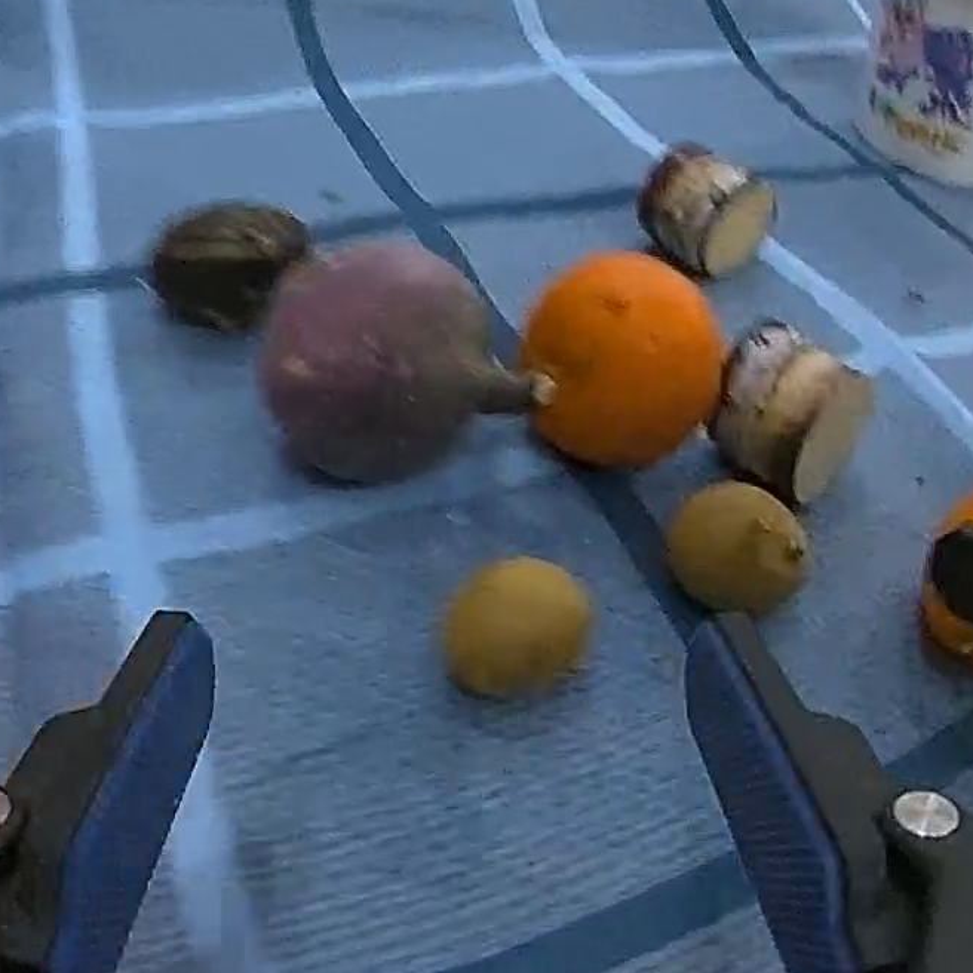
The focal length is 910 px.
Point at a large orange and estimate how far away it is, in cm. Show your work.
Pixel: (628, 344)
Edges: (608, 466), (632, 252)
Apparent size = √((632 - 608)² + (466 - 252)²) = 215 px
Actual size ≈ 4.7 cm
Depth = focal length × actual size / apparent size = 910 × 4.7 / 215 = 19.9 cm
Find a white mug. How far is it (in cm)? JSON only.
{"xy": [966, 37], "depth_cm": 30.8}
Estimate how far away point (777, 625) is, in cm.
17.9
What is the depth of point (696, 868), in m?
0.138
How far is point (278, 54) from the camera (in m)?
0.361
